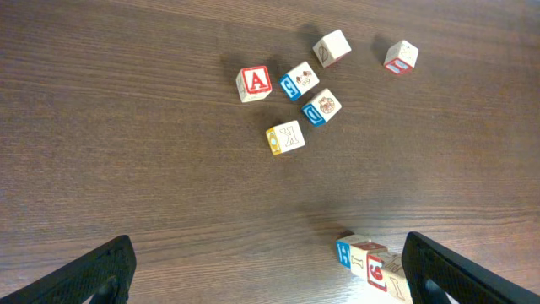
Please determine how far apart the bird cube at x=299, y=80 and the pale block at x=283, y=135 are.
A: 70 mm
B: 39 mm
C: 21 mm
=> A
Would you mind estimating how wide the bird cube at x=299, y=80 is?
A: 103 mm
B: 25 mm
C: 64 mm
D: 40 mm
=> D
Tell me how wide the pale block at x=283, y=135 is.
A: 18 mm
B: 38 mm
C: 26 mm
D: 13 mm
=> B
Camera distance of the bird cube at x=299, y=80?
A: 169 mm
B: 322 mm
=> B
